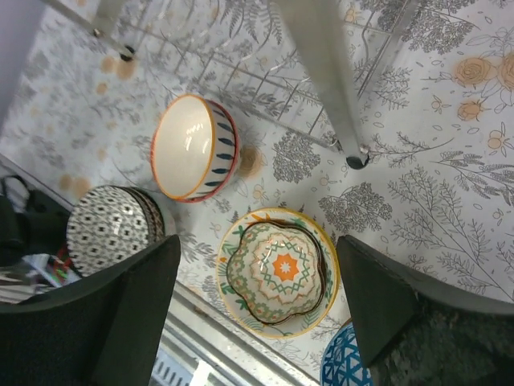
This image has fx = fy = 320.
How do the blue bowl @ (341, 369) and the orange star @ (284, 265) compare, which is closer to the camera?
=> The blue bowl.
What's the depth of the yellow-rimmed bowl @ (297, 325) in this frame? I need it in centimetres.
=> 28 cm.
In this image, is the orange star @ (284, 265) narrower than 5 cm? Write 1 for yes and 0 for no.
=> 1
